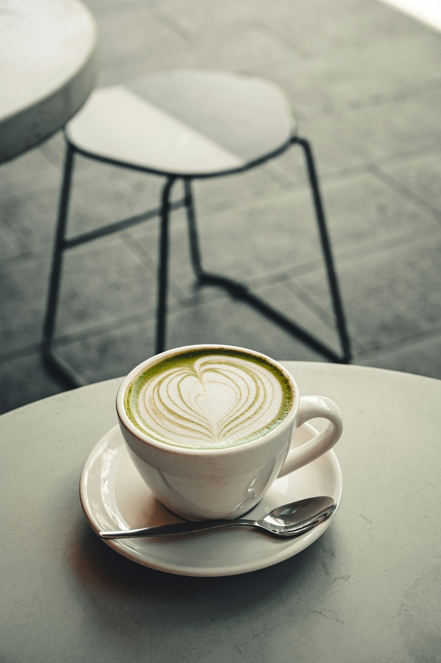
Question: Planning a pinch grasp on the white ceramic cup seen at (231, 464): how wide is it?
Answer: 96 millimetres

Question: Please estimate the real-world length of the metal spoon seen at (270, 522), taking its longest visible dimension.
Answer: 133 millimetres

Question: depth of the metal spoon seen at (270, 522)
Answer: 582 millimetres

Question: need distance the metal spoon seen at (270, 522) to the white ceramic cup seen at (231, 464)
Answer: 51 millimetres

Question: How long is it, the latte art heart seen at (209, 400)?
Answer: 96 millimetres

